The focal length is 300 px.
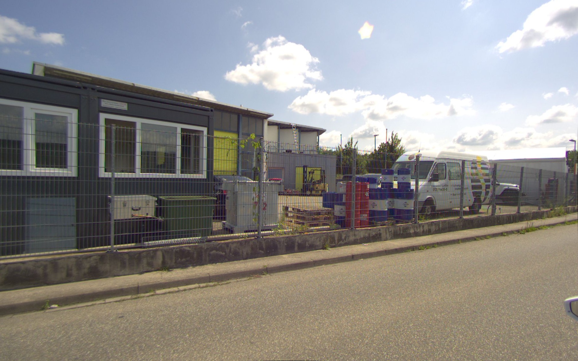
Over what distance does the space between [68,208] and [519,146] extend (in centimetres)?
2690

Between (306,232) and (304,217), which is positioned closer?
(306,232)

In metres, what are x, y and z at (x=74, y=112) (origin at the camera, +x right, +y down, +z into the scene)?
(-3.56, -1.12, 4.88)

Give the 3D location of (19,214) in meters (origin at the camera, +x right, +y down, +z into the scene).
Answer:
(-3.83, 0.43, 4.18)

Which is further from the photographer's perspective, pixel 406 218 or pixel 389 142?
pixel 389 142

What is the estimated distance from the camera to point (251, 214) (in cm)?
656

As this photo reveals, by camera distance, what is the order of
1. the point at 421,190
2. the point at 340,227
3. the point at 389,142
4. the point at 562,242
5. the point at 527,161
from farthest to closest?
the point at 389,142, the point at 527,161, the point at 421,190, the point at 562,242, the point at 340,227

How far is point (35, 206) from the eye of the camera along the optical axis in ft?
13.7

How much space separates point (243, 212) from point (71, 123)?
3.05 m

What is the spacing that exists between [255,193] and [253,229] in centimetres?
73

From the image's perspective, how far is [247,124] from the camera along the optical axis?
2559 centimetres

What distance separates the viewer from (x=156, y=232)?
5479mm

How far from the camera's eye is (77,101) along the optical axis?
485cm

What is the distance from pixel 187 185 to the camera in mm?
5721

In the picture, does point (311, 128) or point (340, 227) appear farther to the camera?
point (311, 128)

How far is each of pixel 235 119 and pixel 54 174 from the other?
18450 mm

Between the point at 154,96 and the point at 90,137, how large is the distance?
1335 mm

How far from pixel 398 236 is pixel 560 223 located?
330 inches

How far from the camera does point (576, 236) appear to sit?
8680 mm

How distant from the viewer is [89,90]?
4948mm

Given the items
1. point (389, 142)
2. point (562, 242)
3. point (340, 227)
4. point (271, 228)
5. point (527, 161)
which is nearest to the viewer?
point (271, 228)

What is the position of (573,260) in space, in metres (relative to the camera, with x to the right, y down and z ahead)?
(5.54, 1.48, 5.82)

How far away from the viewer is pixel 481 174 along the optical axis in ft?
35.4
